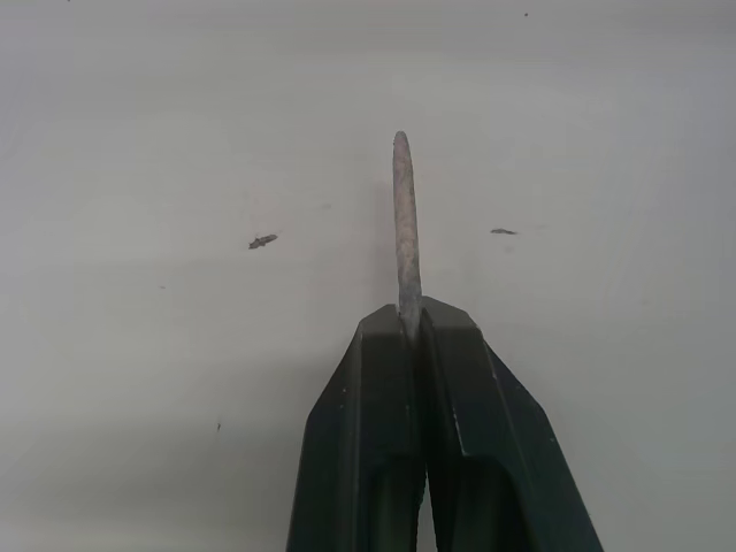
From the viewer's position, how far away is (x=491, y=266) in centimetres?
11.5

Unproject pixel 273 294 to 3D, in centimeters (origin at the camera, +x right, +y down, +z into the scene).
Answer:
(-2.4, 0.5, 11.6)

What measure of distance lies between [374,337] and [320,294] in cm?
4.2

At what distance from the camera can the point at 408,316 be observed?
8.6cm

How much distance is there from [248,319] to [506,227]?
71 mm

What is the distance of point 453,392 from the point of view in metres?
0.06

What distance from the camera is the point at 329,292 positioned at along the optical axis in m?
0.11

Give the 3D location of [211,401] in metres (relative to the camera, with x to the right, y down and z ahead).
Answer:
(-0.035, 0.028, 0.101)

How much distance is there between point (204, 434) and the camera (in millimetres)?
97

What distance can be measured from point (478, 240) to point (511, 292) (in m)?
0.02

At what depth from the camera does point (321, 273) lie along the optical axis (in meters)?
0.12

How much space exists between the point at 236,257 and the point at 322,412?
0.07m

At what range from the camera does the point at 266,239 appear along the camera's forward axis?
0.12 meters

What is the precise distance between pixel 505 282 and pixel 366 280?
3.5 centimetres

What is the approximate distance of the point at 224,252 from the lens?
0.12 meters

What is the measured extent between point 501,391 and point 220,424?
0.06 metres

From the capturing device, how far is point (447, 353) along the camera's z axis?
0.231ft

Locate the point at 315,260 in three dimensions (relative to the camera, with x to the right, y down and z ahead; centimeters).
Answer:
(-1.4, -0.4, 11.9)
